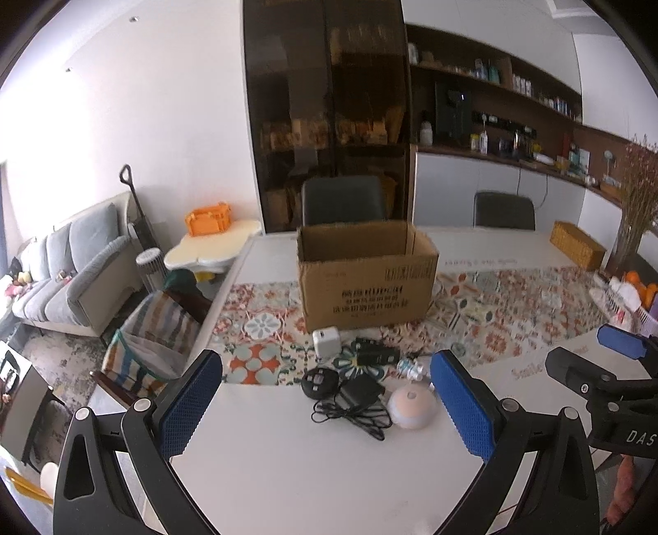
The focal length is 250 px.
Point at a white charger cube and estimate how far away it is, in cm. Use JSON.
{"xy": [325, 338], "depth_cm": 40.3}
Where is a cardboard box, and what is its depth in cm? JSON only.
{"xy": [362, 273], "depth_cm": 39.1}
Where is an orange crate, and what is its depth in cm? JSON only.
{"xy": [211, 219], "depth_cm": 152.1}
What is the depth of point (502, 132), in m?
1.281
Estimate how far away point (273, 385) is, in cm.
37.9
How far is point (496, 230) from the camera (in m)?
0.848
